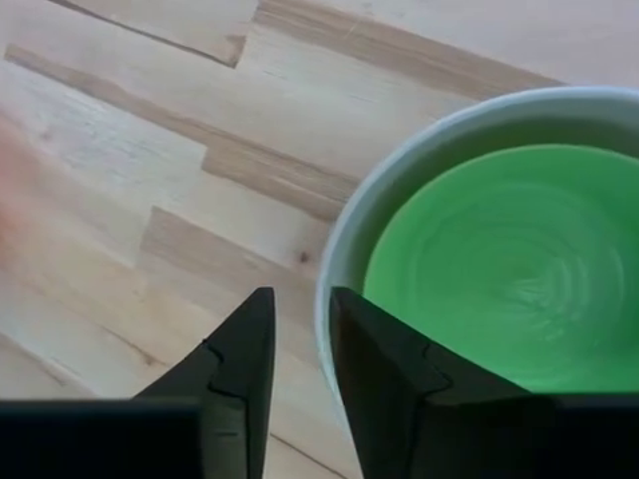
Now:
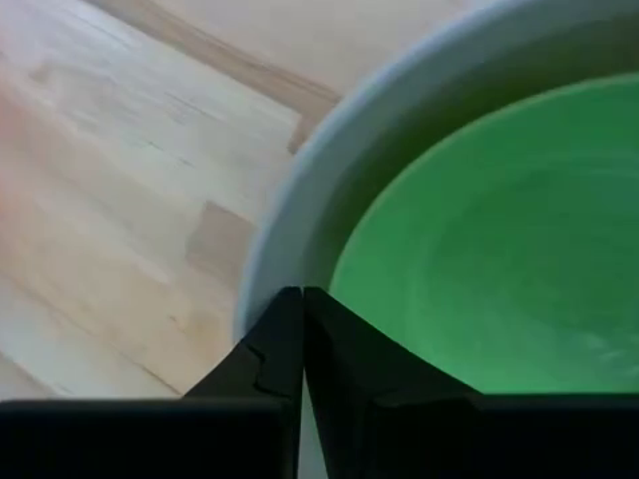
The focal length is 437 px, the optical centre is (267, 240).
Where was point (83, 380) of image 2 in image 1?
[71, 351]
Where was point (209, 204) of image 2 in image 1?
[154, 208]
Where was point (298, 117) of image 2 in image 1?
[204, 147]
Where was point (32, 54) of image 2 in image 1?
[41, 122]
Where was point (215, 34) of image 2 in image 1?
[153, 102]
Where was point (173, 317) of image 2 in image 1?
[134, 291]
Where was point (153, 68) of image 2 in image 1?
[117, 126]
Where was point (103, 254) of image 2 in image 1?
[86, 252]
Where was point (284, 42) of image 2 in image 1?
[193, 104]
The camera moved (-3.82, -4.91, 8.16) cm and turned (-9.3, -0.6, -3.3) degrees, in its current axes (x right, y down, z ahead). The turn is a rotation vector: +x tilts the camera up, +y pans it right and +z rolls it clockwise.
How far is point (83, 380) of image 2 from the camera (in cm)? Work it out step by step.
Same point in image 1: (71, 351)
Lens distortion: small
Corrected for the turn = (71, 351) rotated by (9.3, 0.6, 3.3) degrees = (77, 267)
Disparity in y = 267 - 380 = -113 px
Pixels from centre = 267 - 240 = 27 px
Depth = (focal length * move down - pixels from centre * move ahead) / disparity = (437 * (-4.91) - 27 * 8.16) / (-113) = (-2145.67 - 220.32) / (-113) = -2365.99 / (-113) = 20.9 cm
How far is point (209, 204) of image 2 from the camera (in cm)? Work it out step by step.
Same point in image 1: (154, 208)
Lens distortion: small
Corrected for the turn = (154, 208) rotated by (9.3, 0.6, 3.3) degrees = (160, 129)
Disparity in y = 129 - 204 = -75 px
Pixels from centre = 129 - 240 = -111 px
Depth = (focal length * move down - pixels from centre * move ahead) / disparity = (437 * (-4.91) - (-111) * 8.16) / (-75) = (-2145.67 - (-905.76)) / (-75) = -1239.91 / (-75) = 16.5 cm
